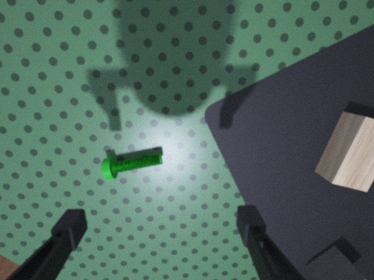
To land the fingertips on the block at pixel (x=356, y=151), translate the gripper 0.15 m to the right, 0.01 m up and 0.06 m forward.
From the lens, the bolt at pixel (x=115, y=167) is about 0.17 m away.
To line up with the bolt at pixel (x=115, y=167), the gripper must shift left.
